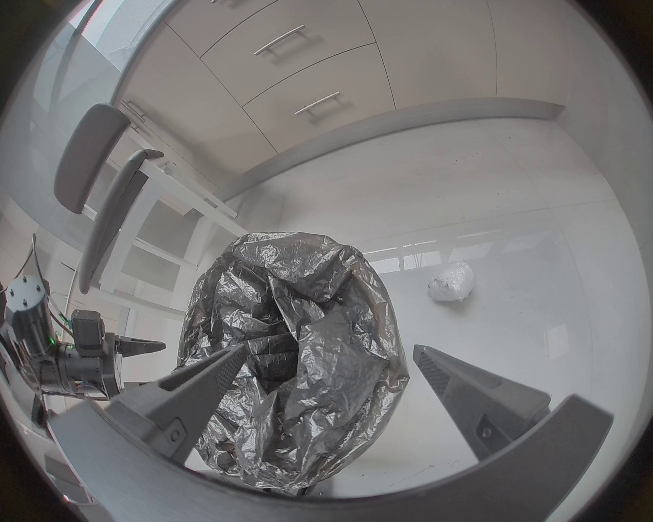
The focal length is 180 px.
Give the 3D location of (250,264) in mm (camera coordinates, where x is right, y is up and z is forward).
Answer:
(-75, -4, 164)

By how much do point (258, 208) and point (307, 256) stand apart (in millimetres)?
662

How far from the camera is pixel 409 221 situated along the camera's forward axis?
1.282 feet

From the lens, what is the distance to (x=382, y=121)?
1.680ft

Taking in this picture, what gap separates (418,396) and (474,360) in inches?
4.72

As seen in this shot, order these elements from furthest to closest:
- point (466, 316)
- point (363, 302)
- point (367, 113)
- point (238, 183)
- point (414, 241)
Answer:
1. point (238, 183)
2. point (367, 113)
3. point (414, 241)
4. point (466, 316)
5. point (363, 302)

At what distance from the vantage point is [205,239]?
82.4cm

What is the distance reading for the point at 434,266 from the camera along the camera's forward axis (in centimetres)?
32.7

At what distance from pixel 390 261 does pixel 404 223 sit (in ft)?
0.34

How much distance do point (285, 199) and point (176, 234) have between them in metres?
0.79

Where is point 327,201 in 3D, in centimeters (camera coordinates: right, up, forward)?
(0.1, 18.7, 53.8)

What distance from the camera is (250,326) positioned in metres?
0.17

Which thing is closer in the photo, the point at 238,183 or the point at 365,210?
the point at 365,210

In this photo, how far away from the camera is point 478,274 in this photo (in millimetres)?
280

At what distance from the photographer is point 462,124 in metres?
0.44

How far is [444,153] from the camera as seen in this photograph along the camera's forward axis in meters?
0.42

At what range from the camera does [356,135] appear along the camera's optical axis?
578mm

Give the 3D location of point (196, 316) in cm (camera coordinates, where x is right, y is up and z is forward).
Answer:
(-14.0, -5.9, 15.8)

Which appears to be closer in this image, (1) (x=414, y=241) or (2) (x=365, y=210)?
(1) (x=414, y=241)

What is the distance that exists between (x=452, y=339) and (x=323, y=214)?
450mm

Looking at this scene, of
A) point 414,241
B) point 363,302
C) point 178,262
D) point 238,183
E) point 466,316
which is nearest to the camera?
point 363,302

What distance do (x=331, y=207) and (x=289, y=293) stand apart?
1.397 ft

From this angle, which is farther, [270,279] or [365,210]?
[365,210]
